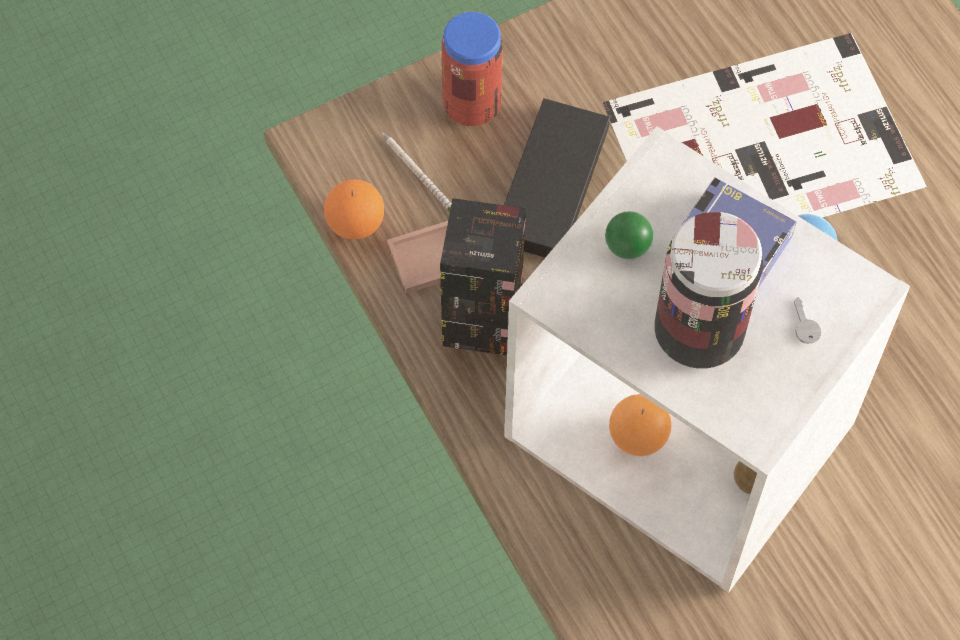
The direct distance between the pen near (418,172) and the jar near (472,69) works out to 0.14 m.
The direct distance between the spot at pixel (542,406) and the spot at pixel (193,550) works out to 1.07 m.
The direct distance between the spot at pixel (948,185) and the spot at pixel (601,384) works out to 0.45 m.
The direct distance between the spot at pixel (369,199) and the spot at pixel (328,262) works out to 1.09 m.
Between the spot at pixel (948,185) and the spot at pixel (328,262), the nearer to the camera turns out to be the spot at pixel (948,185).
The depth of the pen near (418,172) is 2.25 m.
